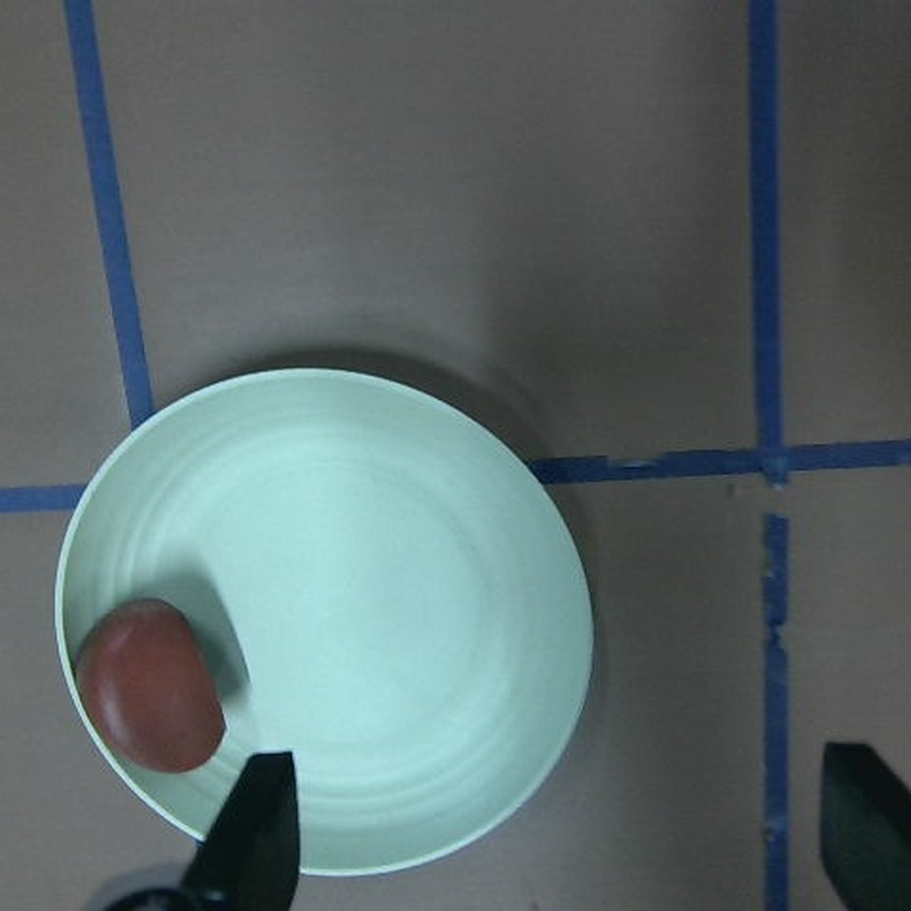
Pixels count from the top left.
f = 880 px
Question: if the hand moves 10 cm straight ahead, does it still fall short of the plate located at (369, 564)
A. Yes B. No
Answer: A

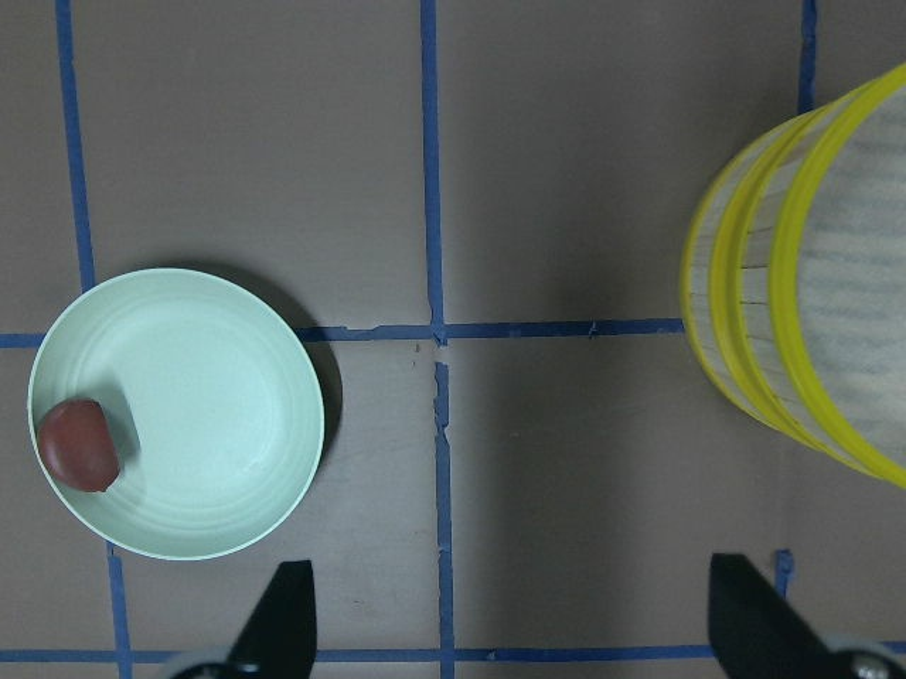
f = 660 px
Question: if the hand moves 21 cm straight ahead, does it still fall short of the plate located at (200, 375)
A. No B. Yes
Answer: B

